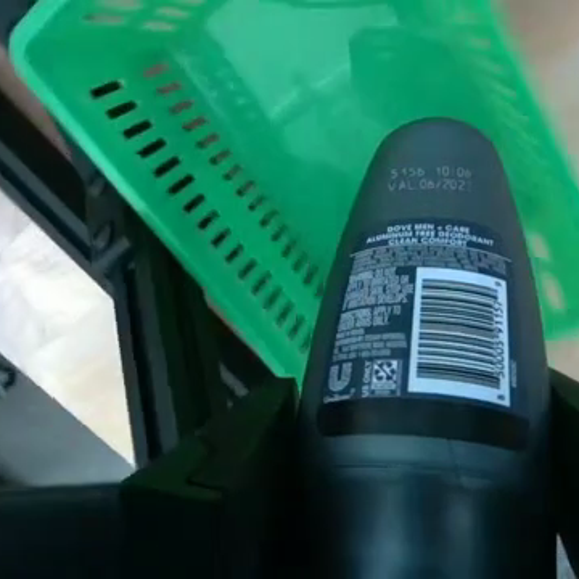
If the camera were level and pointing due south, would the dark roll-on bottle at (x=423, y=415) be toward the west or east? west
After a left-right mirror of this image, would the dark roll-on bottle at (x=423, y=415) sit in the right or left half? left
